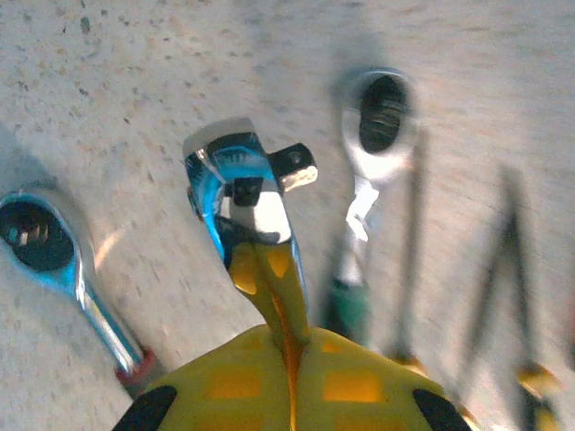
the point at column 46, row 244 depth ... 13.4 cm
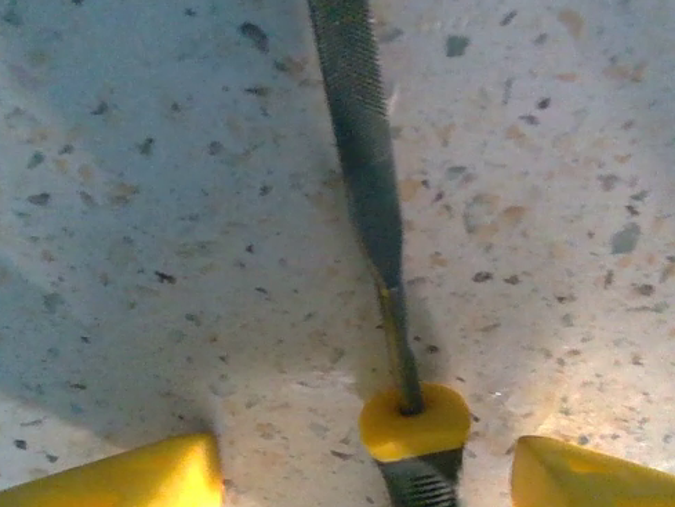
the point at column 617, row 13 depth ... 6.7 cm
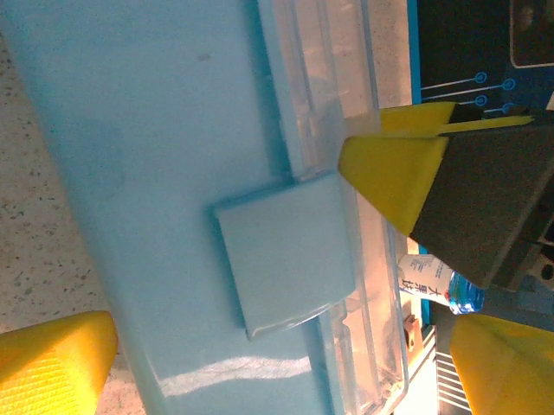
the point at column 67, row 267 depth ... 20.6 cm
